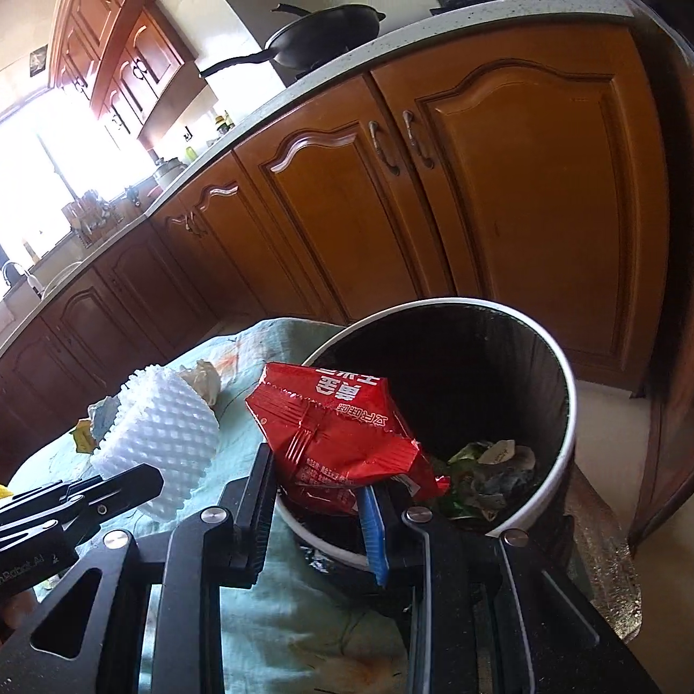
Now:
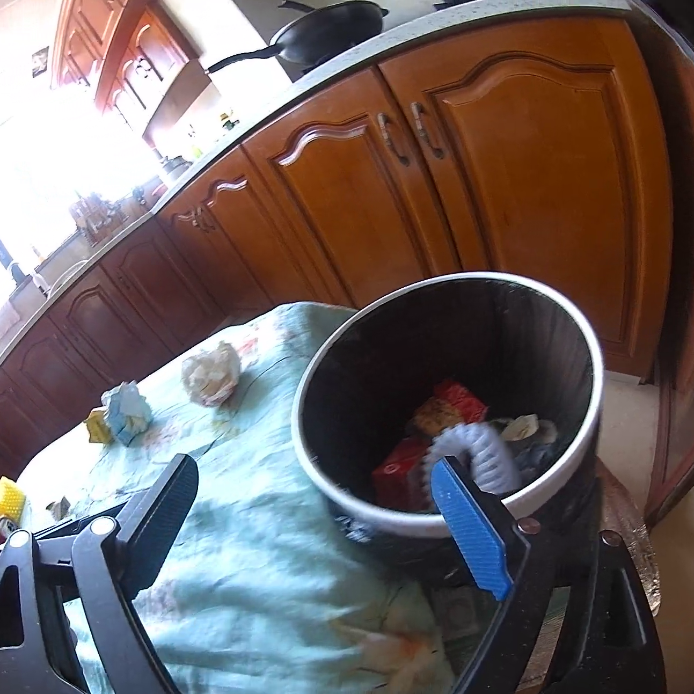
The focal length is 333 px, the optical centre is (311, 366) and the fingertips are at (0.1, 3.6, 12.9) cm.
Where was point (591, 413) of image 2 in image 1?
[566, 444]
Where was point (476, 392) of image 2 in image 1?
[456, 415]
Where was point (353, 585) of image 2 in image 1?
[314, 612]
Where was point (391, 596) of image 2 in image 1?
[352, 623]
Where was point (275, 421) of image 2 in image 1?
[249, 444]
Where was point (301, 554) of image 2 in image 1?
[267, 580]
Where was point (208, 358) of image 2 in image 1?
[188, 376]
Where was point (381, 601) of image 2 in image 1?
[342, 627]
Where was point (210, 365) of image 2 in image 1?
[190, 383]
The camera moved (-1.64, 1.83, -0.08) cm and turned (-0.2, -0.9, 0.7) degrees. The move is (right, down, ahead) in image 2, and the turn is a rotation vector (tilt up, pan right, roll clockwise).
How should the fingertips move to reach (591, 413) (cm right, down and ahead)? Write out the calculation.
Same point in image 1: (566, 444)
Lens distortion: too large to triangulate
Depth ≈ 11.1 cm
Right of the camera ≈ 12.9 cm
Down from the camera ≈ 2.2 cm
Offset = (right, down, depth) - fingertips = (12.9, 2.2, 11.1) - (0.1, 3.6, 12.9) = (12.8, -1.4, -1.8) cm
Between the fingers? no
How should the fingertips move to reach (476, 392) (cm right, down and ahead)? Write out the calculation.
Same point in image 1: (456, 415)
Lens distortion: too large to triangulate
Depth ≈ 28.1 cm
Right of the camera ≈ 15.3 cm
Down from the camera ≈ 2.4 cm
Offset = (right, down, depth) - fingertips = (15.3, 2.4, 28.1) - (0.1, 3.6, 12.9) = (15.2, -1.2, 15.2) cm
Between the fingers? no
